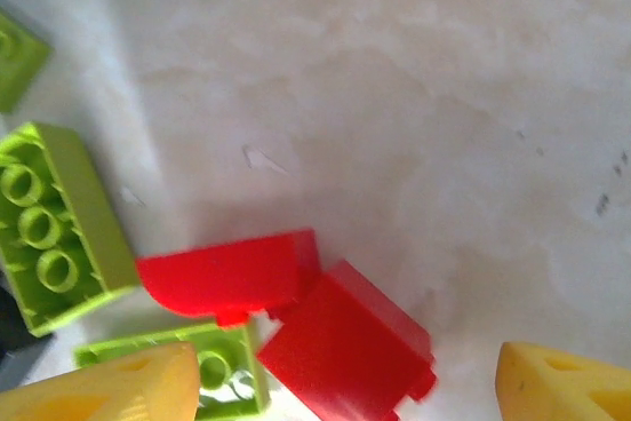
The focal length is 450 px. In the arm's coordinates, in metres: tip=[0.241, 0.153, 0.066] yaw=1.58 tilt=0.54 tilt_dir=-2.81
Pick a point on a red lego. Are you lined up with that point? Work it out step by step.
Red lego: at (349, 352)
Spot straight below the gripper: (366, 333)
Offset right in the image ≈ -0.004 m
Offset up in the image ≈ -0.005 m
Image right, in the arm's axes = (cos(yaw), sin(yaw)) = (cos(1.58), sin(1.58)) = (-0.009, 1.000)
Image up, in the arm's axes = (-sin(yaw), cos(yaw)) = (-1.000, -0.009)
Move = offset right × image right + offset up × image up = -0.004 × (-0.009, 1.000) + (-0.005) × (-1.000, -0.009) = (0.005, -0.004) m
Target = tip + move = (0.241, 0.153) + (0.005, -0.004) = (0.246, 0.149) m
Distance to move = √(0.005² + (-0.004)²) = 0.006 m
Lined up (within 0.02 m)? 0.006 < 0.02, so yes
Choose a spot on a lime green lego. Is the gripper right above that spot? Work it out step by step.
Lime green lego: at (66, 257)
Spot straight below the gripper: (366, 333)
Offset right in the image ≈ -0.099 m
Offset up in the image ≈ 0.019 m
Image right, in the arm's axes = (cos(yaw), sin(yaw)) = (cos(1.58), sin(1.58)) = (-0.009, 1.000)
Image up, in the arm's axes = (-sin(yaw), cos(yaw)) = (-1.000, -0.009)
Move = offset right × image right + offset up × image up = -0.099 × (-0.009, 1.000) + 0.019 × (-1.000, -0.009) = (-0.018, -0.099) m
Target = tip + move = (0.241, 0.153) + (-0.018, -0.099) = (0.223, 0.054) m
Distance to move = √((-0.018)² + (-0.099)²) = 0.101 m
Lined up (within 0.02 m)? 0.101 ≥ 0.02, so no
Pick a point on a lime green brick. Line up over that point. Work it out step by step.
Lime green brick: at (14, 55)
Spot straight below the gripper: (366, 333)
Offset right in the image ≈ -0.133 m
Offset up in the image ≈ 0.092 m
Image right, in the arm's axes = (cos(yaw), sin(yaw)) = (cos(1.58), sin(1.58)) = (-0.009, 1.000)
Image up, in the arm's axes = (-sin(yaw), cos(yaw)) = (-1.000, -0.009)
Move = offset right × image right + offset up × image up = -0.133 × (-0.009, 1.000) + 0.092 × (-1.000, -0.009) = (-0.091, -0.134) m
Target = tip + move = (0.241, 0.153) + (-0.091, -0.134) = (0.150, 0.019) m
Distance to move = √((-0.091)² + (-0.134)²) = 0.162 m
Lined up before moving (within 0.02 m)? 0.162 ≥ 0.02, so no
